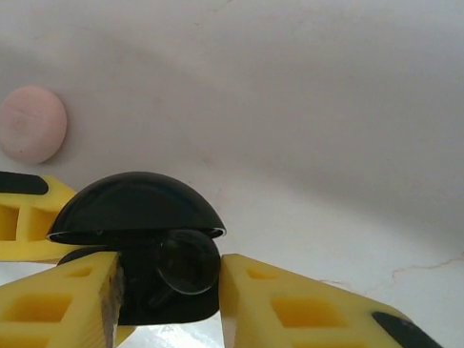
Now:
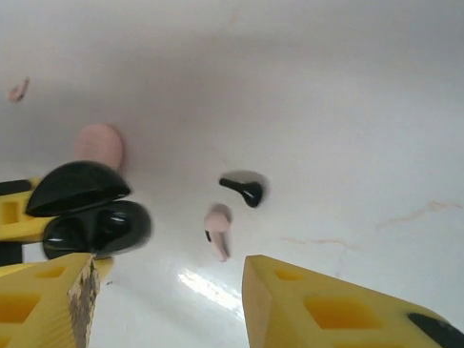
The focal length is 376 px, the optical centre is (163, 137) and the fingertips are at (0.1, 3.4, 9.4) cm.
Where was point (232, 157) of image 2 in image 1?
[218, 158]
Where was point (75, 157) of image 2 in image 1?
[3, 126]
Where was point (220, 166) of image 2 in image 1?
[200, 167]
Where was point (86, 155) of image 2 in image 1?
[18, 126]
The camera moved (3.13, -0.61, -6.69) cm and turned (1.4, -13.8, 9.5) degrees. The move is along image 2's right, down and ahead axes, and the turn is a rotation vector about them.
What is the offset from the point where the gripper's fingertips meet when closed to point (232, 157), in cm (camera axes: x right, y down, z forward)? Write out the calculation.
Match in image 1: (218, 158)
Lens distortion: small
Without the rotation = (218, 158) rotated by (-1.4, 13.8, -9.5) degrees = (319, 151)
Disparity in x = 319 - 232 = 87 px
Pixels from centre = 319 - 163 = 156 px
Depth = (focal length * move right - pixels from centre * move ahead) / disparity = (376 * 3.13 - 156 * (-6.69)) / 87 = (1176.88 - (-1043.64)) / 87 = 2220.52 / 87 = 25.5 cm
Right of the camera = (x - centre x) * depth / focal length = (232 - 163) * 25.5 / 376 = 4.7 cm
Down from the camera = (y - centre y) * depth / focal length = (157 - 137) * 25.5 / 376 = 1.4 cm
From the fingertips = (right, down, depth) - fingertips = (4.7, 1.4, 25.5) - (0.1, 3.4, 9.4) = (4.6, -2.0, 16.1) cm
Between the fingers? no
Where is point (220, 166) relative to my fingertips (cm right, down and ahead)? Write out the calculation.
Match in image 1: (200, 167)
Lens distortion: small
Without the rotation = (200, 167) rotated by (-1.4, 13.8, -9.5) degrees = (301, 164)
Disparity in x = 301 - 220 = 81 px
Pixels from centre = 301 - 163 = 138 px
Depth = (focal length * move right - pixels from centre * move ahead) / disparity = (376 * 3.13 - 138 * (-6.69)) / 81 = (1176.88 - (-923.22)) / 81 = 2100.1 / 81 = 25.9 cm
Right of the camera = (x - centre x) * depth / focal length = (220 - 163) * 25.9 / 376 = 3.9 cm
Down from the camera = (y - centre y) * depth / focal length = (166 - 137) * 25.9 / 376 = 2.0 cm
From the fingertips = (right, down, depth) - fingertips = (3.9, 2.0, 25.9) - (0.1, 3.4, 9.4) = (3.8, -1.4, 16.5) cm
Between the fingers? no
